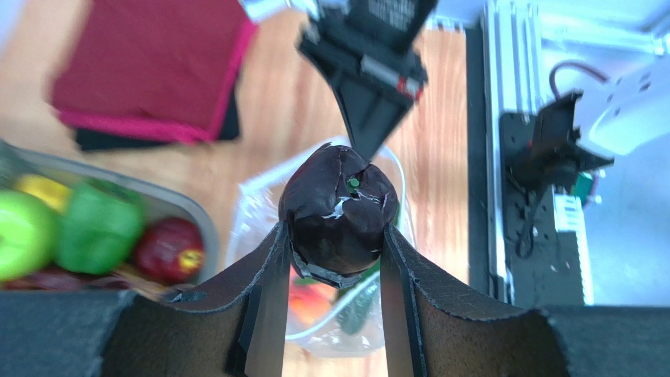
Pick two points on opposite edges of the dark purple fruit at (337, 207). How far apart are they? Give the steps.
True size ≈ 5.8 cm
Opposite edges: (310, 276), (358, 154)
Apparent size = √((358 − 310)² + (276 − 154)²) = 131 px
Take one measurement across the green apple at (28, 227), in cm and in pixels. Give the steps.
True size ≈ 7.2 cm
Opposite edges: (28, 193), (28, 274)
Apparent size = 274 − 193 = 81 px
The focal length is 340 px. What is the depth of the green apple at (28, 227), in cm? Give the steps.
Distance = focal length × true size / apparent size = 340 × 7.2 / 81 = 30.2 cm
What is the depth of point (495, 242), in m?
0.467
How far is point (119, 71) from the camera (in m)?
0.443
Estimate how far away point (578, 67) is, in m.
0.560
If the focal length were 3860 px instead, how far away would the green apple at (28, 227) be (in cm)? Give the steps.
Distance = focal length × true size / apparent size = 3860 × 7.2 / 81 = 343.1 cm
